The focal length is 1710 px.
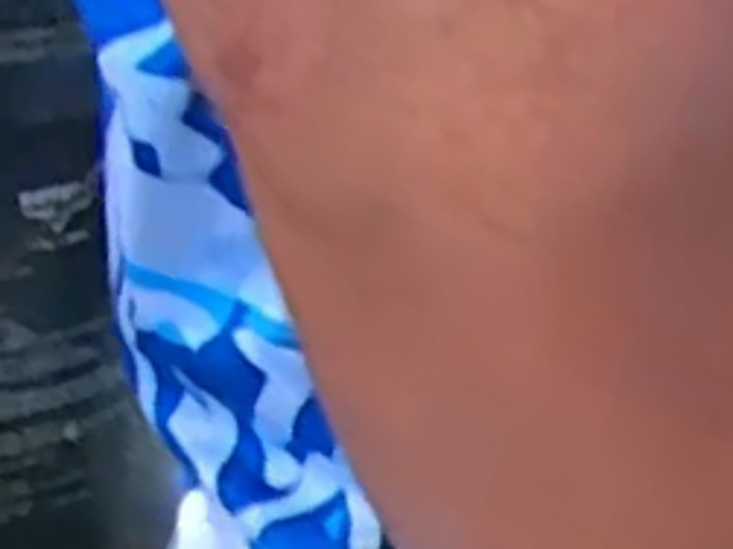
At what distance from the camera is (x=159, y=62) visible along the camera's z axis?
290 millimetres

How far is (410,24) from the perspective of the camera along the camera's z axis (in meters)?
0.162

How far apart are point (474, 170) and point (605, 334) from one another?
0.033m

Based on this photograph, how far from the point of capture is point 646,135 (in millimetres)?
167

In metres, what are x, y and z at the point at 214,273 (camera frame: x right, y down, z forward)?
(-0.027, 0.000, 0.309)

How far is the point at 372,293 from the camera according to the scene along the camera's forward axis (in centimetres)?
18.9

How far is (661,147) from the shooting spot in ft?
0.553

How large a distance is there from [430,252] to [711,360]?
40mm

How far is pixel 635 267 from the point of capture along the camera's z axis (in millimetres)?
183

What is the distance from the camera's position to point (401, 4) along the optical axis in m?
0.162

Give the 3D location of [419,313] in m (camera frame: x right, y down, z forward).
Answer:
(0.006, 0.004, 0.192)

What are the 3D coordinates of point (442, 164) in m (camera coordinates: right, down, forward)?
(0.008, -0.011, 0.169)

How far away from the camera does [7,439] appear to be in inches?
27.42

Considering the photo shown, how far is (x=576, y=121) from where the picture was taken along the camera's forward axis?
162mm
